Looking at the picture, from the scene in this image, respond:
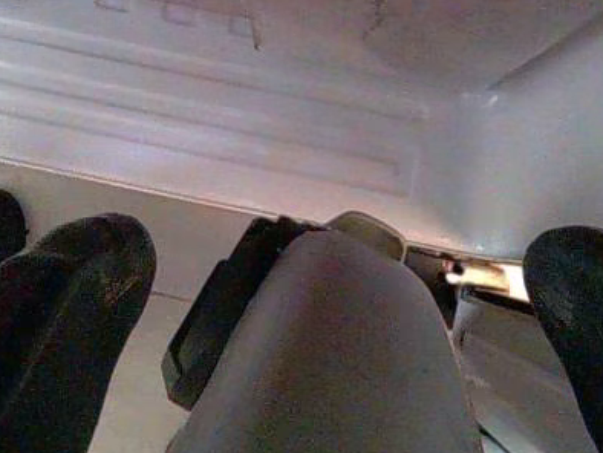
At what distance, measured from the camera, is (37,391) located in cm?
6.6

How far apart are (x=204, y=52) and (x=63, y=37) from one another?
10.1cm

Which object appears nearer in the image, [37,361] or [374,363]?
[37,361]

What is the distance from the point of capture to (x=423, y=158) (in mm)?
439

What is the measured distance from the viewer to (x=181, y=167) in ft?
1.45

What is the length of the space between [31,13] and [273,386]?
0.40 metres

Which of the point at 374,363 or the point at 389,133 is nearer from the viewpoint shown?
the point at 374,363

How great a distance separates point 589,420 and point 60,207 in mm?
518

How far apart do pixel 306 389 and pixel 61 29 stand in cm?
39.4

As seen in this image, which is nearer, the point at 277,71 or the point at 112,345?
the point at 112,345

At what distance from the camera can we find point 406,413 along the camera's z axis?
4.23 inches

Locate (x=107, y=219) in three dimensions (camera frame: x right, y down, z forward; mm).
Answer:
(-32, -1, 103)

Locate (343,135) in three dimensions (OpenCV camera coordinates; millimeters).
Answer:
(30, -65, 439)

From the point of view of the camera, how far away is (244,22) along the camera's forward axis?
39.4 centimetres

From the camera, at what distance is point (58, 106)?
1.432 ft

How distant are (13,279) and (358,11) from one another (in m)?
0.28

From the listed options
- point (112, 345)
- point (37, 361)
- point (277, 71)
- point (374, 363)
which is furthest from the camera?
point (277, 71)

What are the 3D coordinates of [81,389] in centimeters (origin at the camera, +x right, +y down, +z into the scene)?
(-2.8, 2.1, 8.0)

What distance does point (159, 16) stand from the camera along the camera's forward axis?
41.2 cm

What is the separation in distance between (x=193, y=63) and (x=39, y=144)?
0.419 ft

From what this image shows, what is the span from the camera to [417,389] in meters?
0.11

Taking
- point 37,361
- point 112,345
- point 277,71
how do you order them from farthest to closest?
1. point 277,71
2. point 112,345
3. point 37,361

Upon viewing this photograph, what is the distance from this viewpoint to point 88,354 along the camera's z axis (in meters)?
0.08
